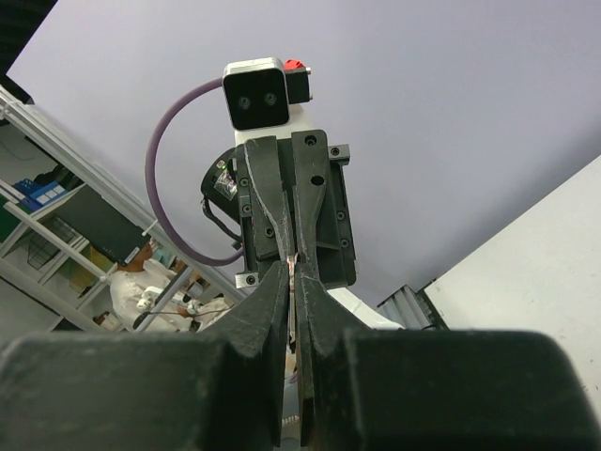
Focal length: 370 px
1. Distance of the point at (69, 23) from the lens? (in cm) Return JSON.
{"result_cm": 64.3}
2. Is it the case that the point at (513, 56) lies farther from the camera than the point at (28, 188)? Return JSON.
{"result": false}
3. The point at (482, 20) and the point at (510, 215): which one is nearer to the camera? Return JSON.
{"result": "point at (482, 20)"}
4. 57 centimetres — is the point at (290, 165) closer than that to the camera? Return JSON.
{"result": true}
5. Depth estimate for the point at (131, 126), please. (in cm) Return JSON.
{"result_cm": 71.7}
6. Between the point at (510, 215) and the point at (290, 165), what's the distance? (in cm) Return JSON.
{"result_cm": 79.1}
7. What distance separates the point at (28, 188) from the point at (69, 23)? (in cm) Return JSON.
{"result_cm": 242.0}
